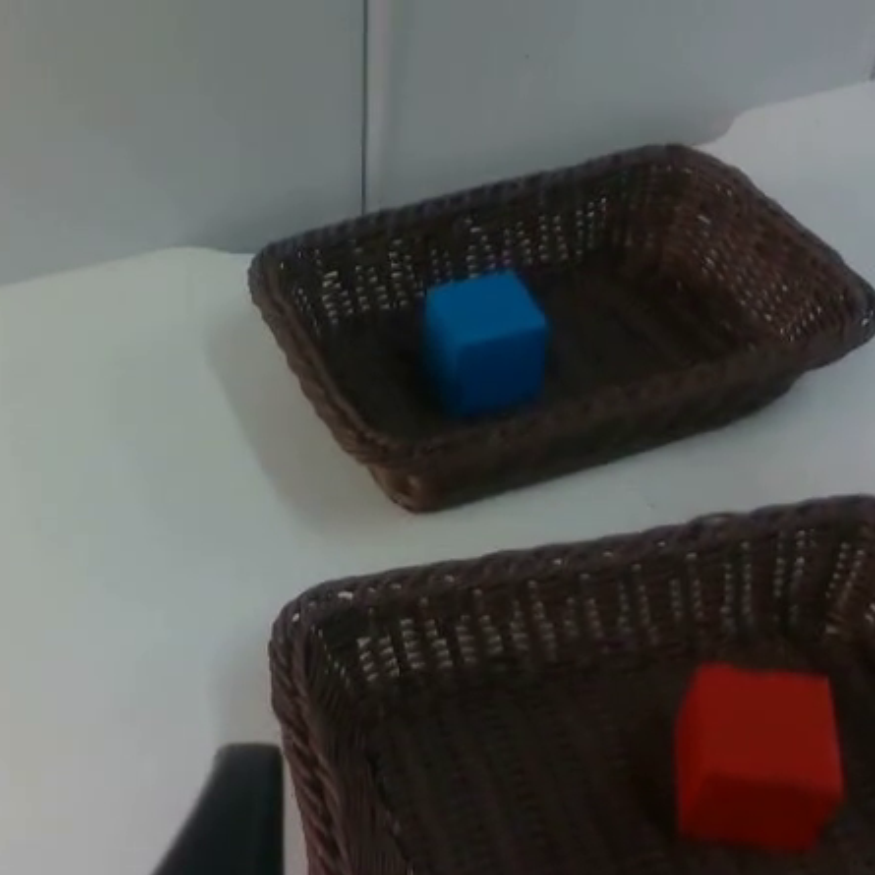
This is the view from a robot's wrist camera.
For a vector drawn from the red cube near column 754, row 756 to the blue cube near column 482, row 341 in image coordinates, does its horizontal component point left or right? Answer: left
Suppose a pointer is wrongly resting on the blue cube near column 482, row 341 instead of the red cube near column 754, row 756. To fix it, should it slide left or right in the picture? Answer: right
